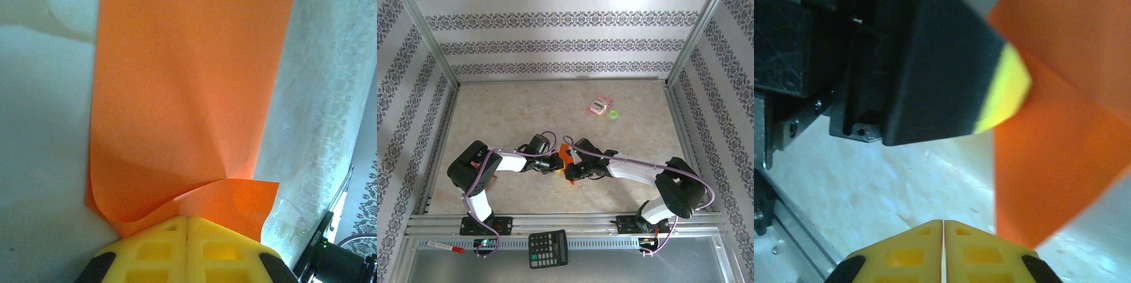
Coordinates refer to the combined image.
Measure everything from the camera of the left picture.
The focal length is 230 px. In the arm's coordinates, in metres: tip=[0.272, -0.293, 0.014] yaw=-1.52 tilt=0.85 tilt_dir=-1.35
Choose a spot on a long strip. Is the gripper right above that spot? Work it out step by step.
Long strip: at (182, 106)
Where the gripper would land: (182, 225)
Error right in the picture: about -0.001 m
Error up in the picture: about 0.049 m
Picture right, in the arm's axes = (cos(yaw), sin(yaw)) = (cos(-1.52), sin(-1.52)) = (0.051, -0.999)
Picture up, in the arm's axes = (-sin(yaw), cos(yaw)) = (0.999, 0.051)
Move = error right * picture right + error up * picture up = -0.001 * (0.051, -0.999) + 0.049 * (0.999, 0.051) = (0.049, 0.003) m
Goal = tip + move = (0.272, -0.293) + (0.049, 0.003) = (0.321, -0.290) m
Distance to move = sqrt(0.049^2 + 0.003^2) = 0.049 m
Lined up (within 0.02 m)? 0.049 >= 0.02, so no
